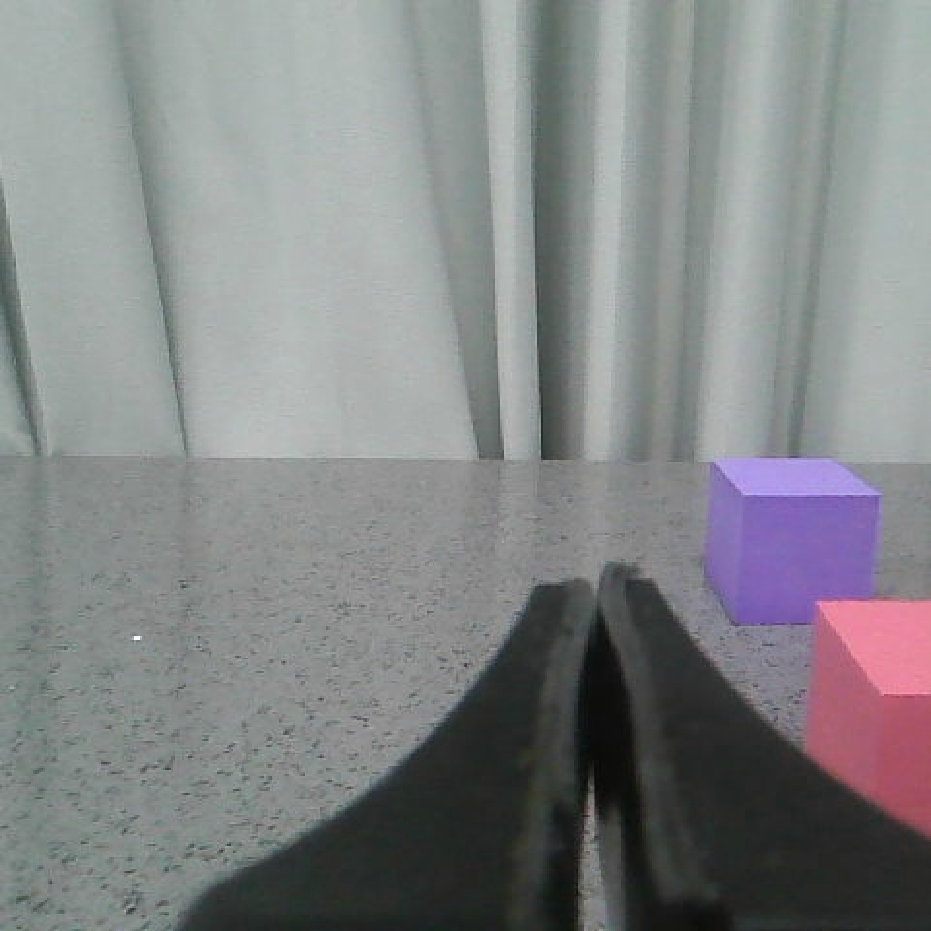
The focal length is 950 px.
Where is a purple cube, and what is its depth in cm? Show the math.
Location: (790, 522)
Edges: (706, 541), (875, 541)
Apparent span = 875 - 706 = 169 px
Actual span ~ 8.0 cm
Depth = focal length * actual span / apparent span = 950 * 8.0 / 169 = 45.0 cm
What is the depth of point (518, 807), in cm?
6.8
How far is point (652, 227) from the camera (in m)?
0.67
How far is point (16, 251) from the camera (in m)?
0.61
